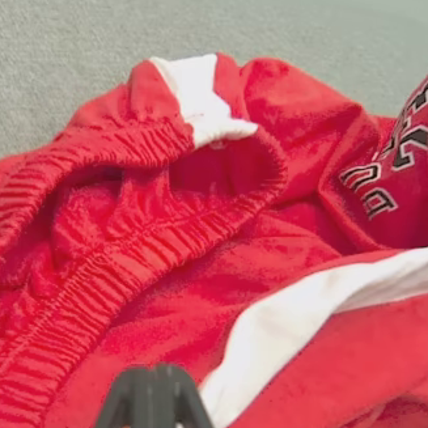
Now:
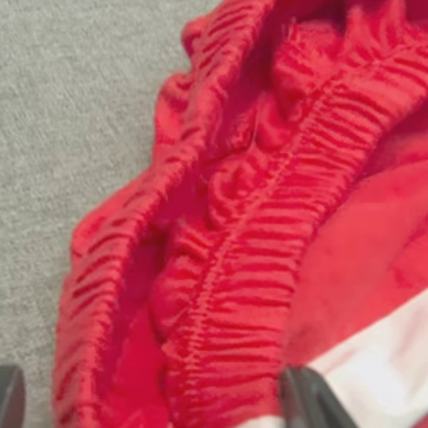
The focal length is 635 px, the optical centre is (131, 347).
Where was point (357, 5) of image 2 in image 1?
[130, 180]
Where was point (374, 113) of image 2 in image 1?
[122, 286]
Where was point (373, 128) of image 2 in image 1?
[119, 298]
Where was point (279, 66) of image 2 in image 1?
[57, 227]
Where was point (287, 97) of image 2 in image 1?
[59, 255]
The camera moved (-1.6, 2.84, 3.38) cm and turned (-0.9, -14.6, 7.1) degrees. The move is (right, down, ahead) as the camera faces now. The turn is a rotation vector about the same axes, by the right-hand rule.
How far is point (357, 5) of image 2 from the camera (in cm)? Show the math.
Same point in image 1: (130, 180)
Lens distortion: small
Corrected for the turn = (130, 180) rotated by (0.9, 14.6, -7.1) degrees = (273, 156)
Shift in y = 156 - 5 = 151 px
Pixels from centre = 156 - 347 = -191 px
Depth = (focal length * move down - pixels from centre * move ahead) / shift = (635 * 2.84 - (-191) * 3.38) / 151 = (1803.4 - (-645.58)) / 151 = 2448.98 / 151 = 16.2 cm
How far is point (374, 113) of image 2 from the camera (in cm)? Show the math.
Same point in image 1: (122, 286)
Lens distortion: small
Corrected for the turn = (122, 286) rotated by (0.9, 14.6, -7.1) degrees = (278, 265)
Shift in y = 265 - 113 = 152 px
Pixels from centre = 265 - 347 = -82 px
Depth = (focal length * move down - pixels from centre * move ahead) / shift = (635 * 2.84 - (-82) * 3.38) / 152 = (1803.4 - (-277.16)) / 152 = 2080.56 / 152 = 13.7 cm
